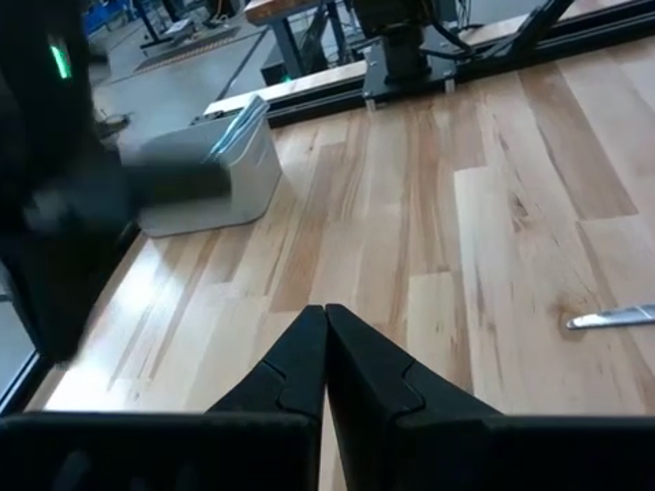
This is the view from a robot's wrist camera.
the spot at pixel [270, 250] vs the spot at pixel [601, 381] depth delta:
8 in
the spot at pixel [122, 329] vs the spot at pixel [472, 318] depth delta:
4 in
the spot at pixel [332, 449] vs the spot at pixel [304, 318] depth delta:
8 in
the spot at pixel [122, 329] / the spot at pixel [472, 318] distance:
13 in
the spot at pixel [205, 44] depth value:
197 in
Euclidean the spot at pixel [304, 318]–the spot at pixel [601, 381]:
10 in
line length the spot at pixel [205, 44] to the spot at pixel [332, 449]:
216 in
